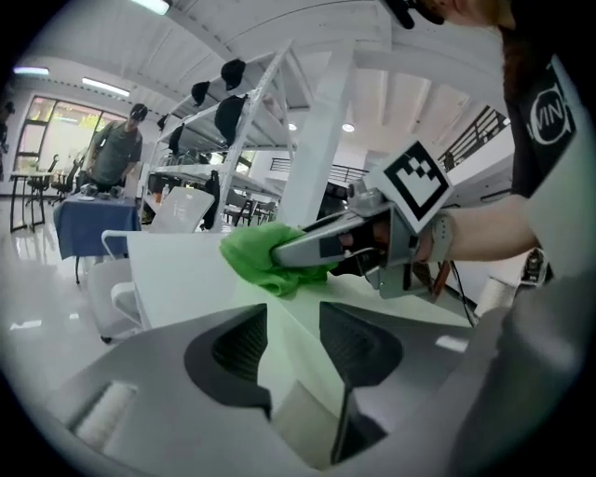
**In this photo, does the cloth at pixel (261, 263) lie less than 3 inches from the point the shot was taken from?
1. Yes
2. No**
2.

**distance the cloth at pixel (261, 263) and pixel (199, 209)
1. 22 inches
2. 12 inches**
1.

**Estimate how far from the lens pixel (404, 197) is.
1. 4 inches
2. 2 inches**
1.

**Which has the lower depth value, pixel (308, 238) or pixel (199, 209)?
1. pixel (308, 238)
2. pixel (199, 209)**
1.

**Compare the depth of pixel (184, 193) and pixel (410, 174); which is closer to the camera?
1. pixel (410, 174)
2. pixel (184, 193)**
1.

